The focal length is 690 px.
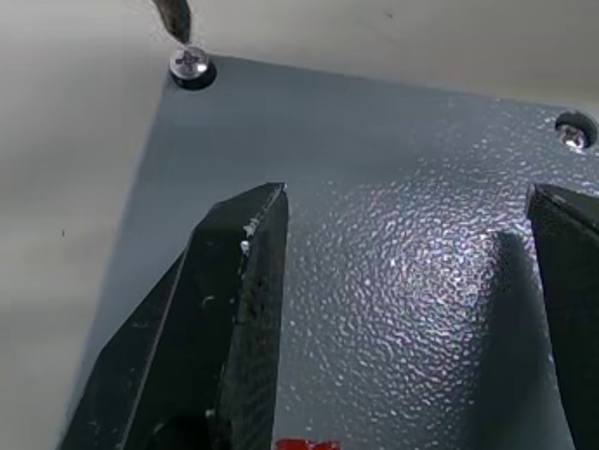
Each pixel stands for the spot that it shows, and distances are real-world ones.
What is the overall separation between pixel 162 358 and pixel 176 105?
59 mm

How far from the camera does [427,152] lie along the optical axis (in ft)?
0.362

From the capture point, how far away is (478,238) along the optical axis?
0.341 ft

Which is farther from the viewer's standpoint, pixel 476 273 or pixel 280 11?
pixel 280 11

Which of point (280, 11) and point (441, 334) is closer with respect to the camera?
point (441, 334)

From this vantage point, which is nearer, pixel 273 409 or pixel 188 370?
pixel 188 370

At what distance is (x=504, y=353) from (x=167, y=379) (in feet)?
0.171

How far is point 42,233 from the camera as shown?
16.5cm

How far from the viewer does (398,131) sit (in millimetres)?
112

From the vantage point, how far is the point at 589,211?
0.083 m

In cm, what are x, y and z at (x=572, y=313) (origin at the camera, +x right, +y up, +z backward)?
(3.3, -1.1, -8.2)

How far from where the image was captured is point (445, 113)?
0.371 ft

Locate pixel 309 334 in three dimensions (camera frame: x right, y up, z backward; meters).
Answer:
(0.002, -0.015, -0.098)

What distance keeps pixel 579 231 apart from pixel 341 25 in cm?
13.5

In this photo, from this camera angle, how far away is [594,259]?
7.5 centimetres

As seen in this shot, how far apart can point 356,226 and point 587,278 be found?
0.038 metres

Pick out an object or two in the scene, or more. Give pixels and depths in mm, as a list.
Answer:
- screw (193,65): 113 mm

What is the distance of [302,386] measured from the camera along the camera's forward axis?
95mm
